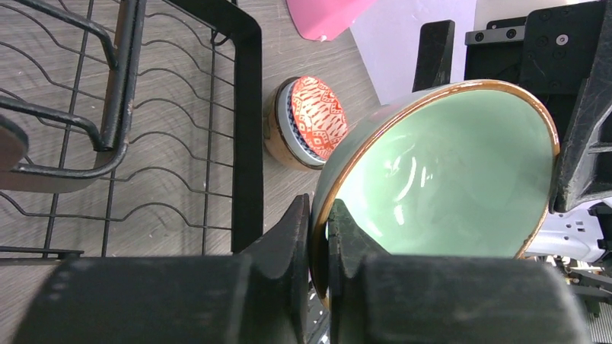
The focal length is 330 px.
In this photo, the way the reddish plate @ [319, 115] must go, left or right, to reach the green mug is right.
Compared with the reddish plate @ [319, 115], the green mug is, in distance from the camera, closer.
